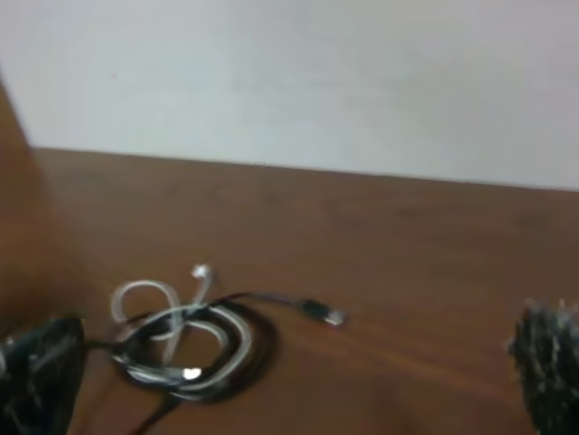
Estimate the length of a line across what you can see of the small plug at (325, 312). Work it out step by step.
True size ~ 4.4 cm
Edge pixels: (300, 305), (344, 319)
Apparent size = sqrt((344 - 300)**2 + (319 - 305)**2) = 46 px
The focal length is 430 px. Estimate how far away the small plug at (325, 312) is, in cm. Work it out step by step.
Depth = focal length * true size / apparent size = 430 * 4.4 / 46 = 41.1 cm
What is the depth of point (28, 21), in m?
0.83
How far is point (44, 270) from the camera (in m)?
0.54
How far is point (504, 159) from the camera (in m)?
0.57
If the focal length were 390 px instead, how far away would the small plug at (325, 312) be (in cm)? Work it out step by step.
Depth = focal length * true size / apparent size = 390 * 4.4 / 46 = 37.3 cm
